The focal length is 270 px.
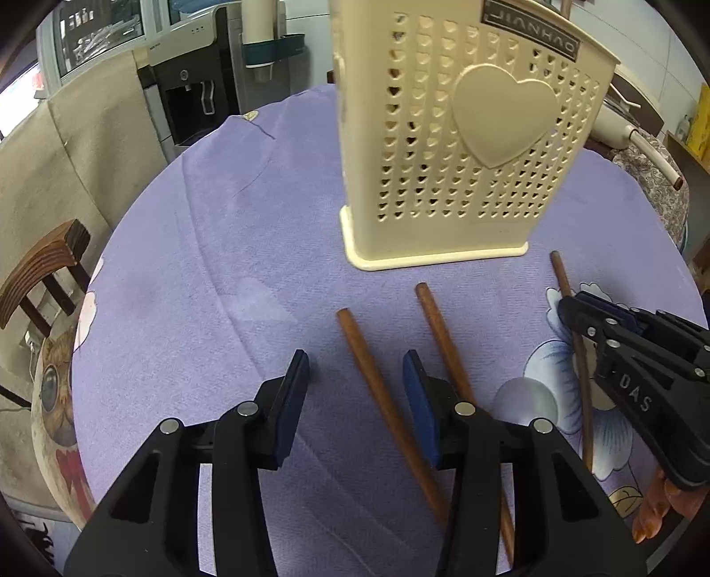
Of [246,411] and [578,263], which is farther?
[578,263]

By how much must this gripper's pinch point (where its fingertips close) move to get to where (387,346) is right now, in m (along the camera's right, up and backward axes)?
(0.016, 0.005, -0.002)

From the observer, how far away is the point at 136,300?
0.145 m

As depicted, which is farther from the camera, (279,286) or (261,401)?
(279,286)

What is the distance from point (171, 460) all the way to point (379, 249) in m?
0.137

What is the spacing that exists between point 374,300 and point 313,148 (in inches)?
7.26

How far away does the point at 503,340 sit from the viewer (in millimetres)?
133

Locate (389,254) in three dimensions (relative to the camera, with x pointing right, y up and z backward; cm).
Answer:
(2.0, 1.8, -15.7)

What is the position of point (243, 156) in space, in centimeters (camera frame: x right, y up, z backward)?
(-11.6, 13.7, -24.5)

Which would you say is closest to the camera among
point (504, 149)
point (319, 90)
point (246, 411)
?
point (246, 411)

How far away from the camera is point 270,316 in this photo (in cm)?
14.2

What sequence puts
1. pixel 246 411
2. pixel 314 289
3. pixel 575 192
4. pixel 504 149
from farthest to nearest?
pixel 575 192
pixel 314 289
pixel 504 149
pixel 246 411

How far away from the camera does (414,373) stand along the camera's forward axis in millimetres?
96

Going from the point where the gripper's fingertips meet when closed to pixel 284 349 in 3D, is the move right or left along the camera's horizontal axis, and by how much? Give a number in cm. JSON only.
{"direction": "left", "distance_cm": 3.5}

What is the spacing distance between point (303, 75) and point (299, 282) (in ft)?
2.699

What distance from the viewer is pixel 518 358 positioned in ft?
0.414

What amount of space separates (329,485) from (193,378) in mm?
86

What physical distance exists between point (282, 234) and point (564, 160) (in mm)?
182

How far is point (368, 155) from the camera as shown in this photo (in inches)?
3.98

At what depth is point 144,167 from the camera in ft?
2.012

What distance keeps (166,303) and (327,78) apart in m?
0.729

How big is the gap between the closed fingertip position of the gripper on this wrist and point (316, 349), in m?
0.019

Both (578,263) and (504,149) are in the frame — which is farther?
(578,263)

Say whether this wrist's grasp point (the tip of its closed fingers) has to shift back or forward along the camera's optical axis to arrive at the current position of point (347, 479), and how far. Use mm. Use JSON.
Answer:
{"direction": "back", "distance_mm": 35}

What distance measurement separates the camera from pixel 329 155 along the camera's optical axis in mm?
237

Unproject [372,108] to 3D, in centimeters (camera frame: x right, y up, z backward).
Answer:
(0.6, 6.4, -8.3)

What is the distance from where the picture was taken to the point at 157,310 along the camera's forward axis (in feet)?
0.464
